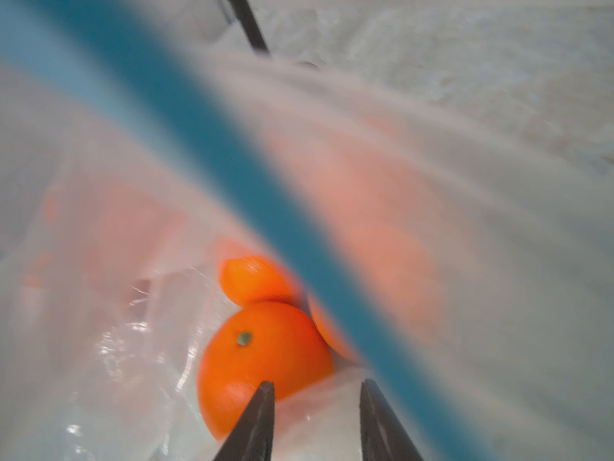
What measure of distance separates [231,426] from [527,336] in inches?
7.04

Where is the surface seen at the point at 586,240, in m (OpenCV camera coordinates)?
(0.184, 0.006, 0.161)

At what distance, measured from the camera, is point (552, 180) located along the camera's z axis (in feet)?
0.611

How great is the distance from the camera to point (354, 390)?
178 mm

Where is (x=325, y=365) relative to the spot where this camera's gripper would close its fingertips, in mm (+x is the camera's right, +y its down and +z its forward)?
(6, 25, 64)

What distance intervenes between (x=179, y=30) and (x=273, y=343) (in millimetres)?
641

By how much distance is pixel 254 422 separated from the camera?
7.1cm

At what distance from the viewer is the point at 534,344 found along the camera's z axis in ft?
0.480

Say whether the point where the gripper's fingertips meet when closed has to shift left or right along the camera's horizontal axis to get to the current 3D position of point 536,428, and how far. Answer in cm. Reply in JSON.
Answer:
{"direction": "right", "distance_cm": 11.9}

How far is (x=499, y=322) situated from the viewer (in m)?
0.157

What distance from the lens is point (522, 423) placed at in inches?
5.21

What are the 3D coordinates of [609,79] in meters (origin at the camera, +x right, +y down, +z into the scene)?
(0.253, -0.118, 0.208)

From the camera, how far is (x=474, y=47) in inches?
11.07

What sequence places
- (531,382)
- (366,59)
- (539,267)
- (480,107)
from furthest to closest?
(366,59)
(480,107)
(539,267)
(531,382)

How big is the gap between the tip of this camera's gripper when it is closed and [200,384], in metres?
0.098

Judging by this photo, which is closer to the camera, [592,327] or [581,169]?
[592,327]

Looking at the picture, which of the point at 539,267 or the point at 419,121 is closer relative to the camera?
the point at 539,267

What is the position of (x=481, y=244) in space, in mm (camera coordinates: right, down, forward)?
(129, 10, 183)

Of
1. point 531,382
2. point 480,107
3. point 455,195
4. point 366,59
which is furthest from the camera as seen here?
point 366,59

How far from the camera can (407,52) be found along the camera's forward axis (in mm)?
317

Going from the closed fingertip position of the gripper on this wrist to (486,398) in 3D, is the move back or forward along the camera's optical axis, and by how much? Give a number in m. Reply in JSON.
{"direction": "forward", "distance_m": 0.049}

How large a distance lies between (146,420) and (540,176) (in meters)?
0.364

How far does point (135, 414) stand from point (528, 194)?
0.358 meters

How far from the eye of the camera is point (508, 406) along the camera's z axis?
0.452ft

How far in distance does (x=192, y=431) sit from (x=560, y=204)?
0.315 meters

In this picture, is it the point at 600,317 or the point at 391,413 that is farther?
the point at 600,317

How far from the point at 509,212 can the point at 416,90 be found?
0.165m
